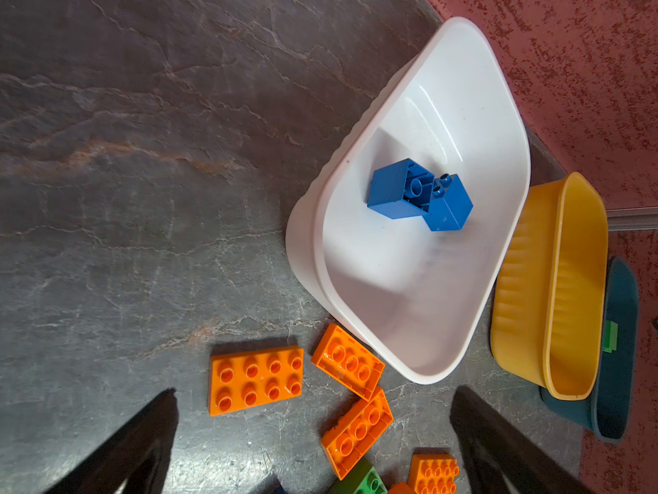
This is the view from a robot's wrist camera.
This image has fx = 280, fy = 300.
Operator: Which direction, as seen by the camera, would carry the orange brick @ column 253, row 378 toward the glossy blue brick @ column 401, row 186 rather than away from it: right or left?
Robot: Right
Operator: If a waterline drawn on the image rose steadily from its bottom edge, which of the glossy blue brick @ column 401, row 186 or the orange brick @ column 253, row 378 would it reach first?
Robot: The orange brick
Operator: If this image were projected onto a thin screen and watched from behind the screen, would the glossy blue brick @ column 401, row 186 appear to the left or right of the orange brick @ column 253, row 378?
Robot: Left
